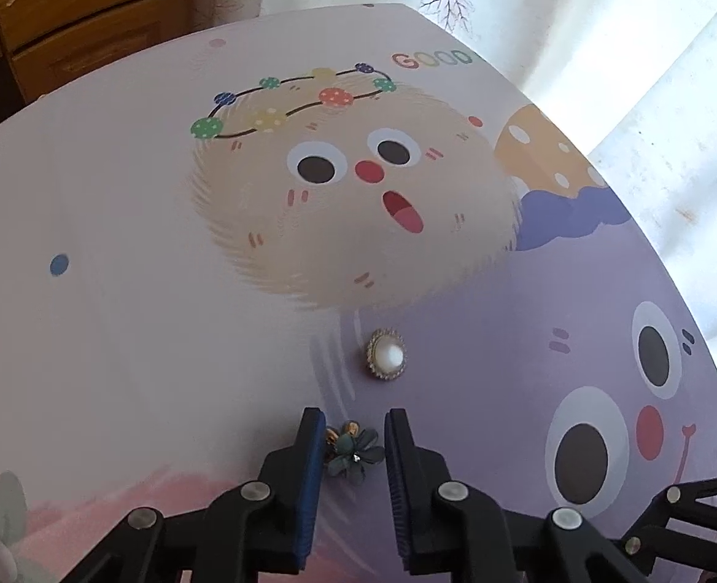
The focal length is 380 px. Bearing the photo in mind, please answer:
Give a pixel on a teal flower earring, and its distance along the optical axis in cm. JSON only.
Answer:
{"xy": [355, 451], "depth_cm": 12.6}

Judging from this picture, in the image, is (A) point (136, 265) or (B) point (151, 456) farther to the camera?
(A) point (136, 265)

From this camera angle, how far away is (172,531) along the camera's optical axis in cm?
5.8

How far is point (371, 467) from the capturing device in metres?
0.128

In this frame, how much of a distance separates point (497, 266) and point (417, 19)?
26.7cm

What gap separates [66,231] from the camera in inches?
5.27

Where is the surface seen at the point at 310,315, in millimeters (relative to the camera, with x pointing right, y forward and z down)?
(-19, 146, 9)

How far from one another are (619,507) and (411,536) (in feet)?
0.551

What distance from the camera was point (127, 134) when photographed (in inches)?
6.38

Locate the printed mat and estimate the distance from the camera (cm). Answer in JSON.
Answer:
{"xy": [120, 273], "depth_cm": 13.4}

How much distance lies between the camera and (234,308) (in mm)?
140

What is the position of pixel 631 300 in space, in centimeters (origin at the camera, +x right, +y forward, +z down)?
(18.0, 20.1, 0.3)

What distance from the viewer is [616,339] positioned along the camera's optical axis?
0.183 metres

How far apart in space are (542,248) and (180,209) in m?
0.188

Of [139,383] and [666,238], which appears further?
[666,238]

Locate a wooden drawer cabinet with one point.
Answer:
[58, 10]

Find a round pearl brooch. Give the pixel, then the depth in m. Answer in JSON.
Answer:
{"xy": [387, 354], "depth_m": 0.141}

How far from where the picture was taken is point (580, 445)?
151mm

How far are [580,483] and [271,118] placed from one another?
0.809 feet

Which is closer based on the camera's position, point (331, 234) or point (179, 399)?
point (179, 399)

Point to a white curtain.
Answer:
(673,83)

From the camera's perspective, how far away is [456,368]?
0.152 metres
